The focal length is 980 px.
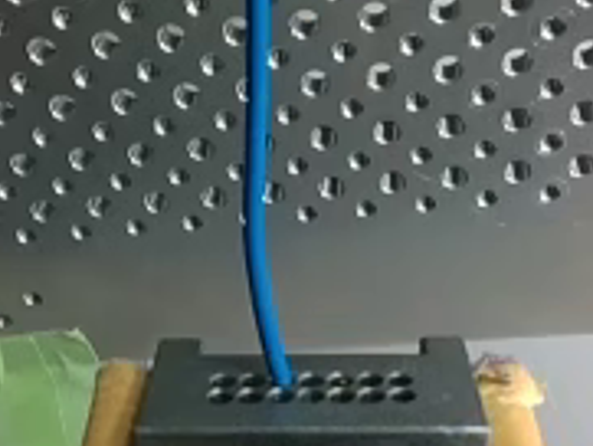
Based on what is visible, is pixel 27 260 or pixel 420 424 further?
pixel 27 260

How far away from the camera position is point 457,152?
313mm

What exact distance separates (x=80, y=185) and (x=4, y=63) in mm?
48

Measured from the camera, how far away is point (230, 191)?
32.7 centimetres

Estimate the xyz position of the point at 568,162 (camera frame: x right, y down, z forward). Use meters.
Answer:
(0.086, -0.019, 0.313)

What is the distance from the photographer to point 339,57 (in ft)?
0.968

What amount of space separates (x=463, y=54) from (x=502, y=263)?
85mm

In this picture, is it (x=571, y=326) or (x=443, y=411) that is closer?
(x=443, y=411)

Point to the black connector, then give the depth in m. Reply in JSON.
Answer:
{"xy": [309, 414], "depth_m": 0.105}

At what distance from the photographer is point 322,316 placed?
1.193ft

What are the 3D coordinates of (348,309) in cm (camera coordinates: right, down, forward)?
(1.9, 3.2, 36.0)

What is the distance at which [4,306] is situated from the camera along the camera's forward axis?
1.209 ft

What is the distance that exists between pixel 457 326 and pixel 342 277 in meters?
0.049

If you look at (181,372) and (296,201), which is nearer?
(181,372)

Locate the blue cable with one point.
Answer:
(260, 129)

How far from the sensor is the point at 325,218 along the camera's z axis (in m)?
0.333

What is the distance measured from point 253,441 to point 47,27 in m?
0.218

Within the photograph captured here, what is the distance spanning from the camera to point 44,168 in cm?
32.6

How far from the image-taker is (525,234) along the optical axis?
0.333m
